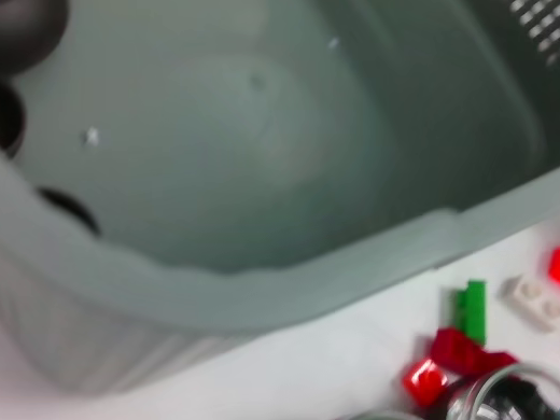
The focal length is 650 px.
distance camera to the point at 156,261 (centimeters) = 29.8
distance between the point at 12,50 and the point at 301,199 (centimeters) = 15.3
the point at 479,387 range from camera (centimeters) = 30.9
